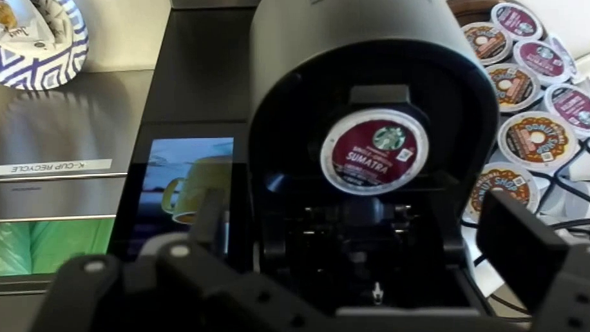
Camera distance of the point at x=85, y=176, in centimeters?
Roughly 42 centimeters.
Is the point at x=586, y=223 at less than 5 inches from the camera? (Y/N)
N.
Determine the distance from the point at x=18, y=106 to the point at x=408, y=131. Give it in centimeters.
Roughly 45 centimeters.
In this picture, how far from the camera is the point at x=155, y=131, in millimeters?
Roughly 325 millimeters.
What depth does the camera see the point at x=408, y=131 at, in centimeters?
Roughly 22 centimeters.
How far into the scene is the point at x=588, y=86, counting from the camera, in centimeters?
Roughly 44 centimeters.
